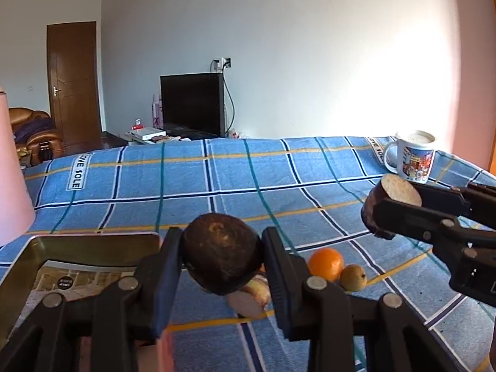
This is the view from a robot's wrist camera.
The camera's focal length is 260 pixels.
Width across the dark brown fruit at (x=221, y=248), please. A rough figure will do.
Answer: approximately 0.04 meters
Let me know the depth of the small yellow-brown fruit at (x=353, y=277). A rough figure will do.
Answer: approximately 0.20 meters
